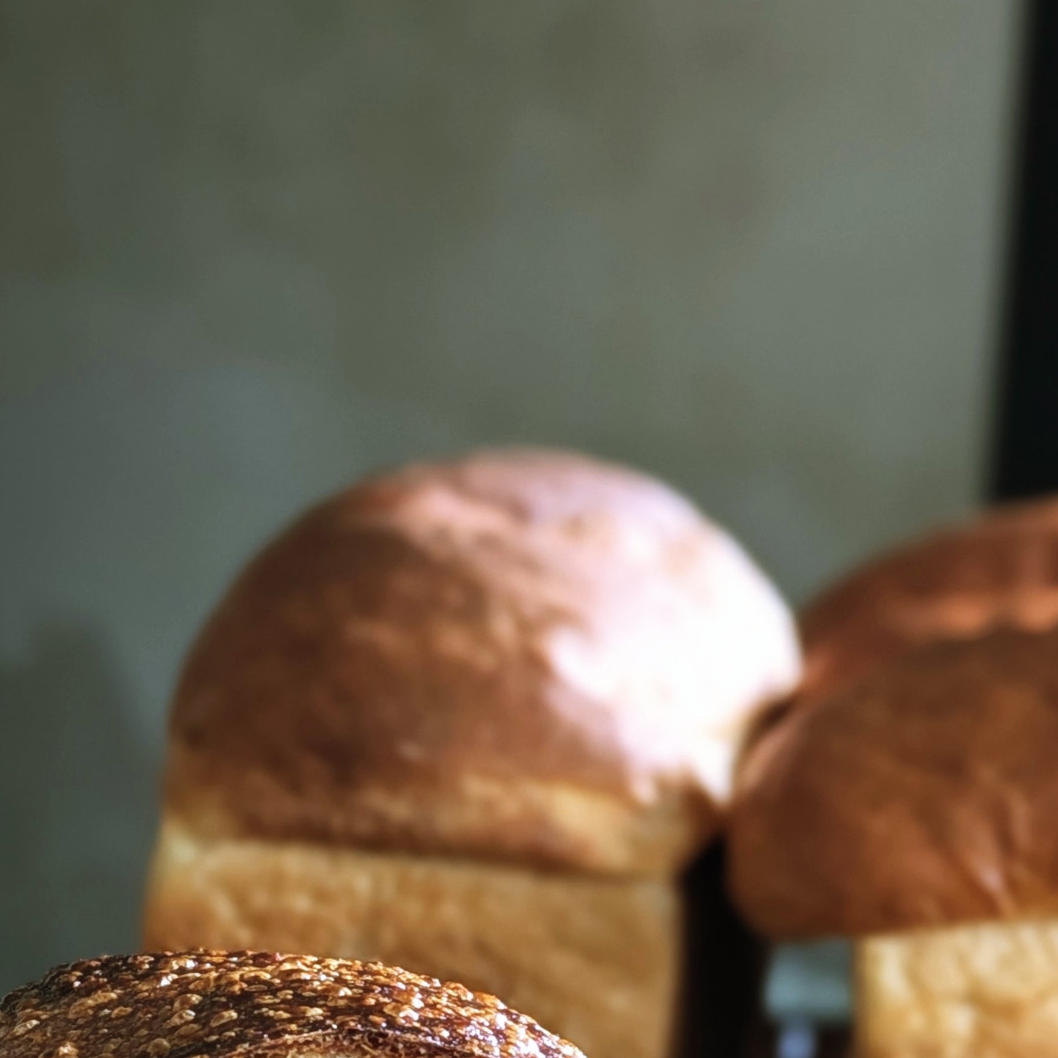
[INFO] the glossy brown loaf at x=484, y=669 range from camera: 70.1 centimeters
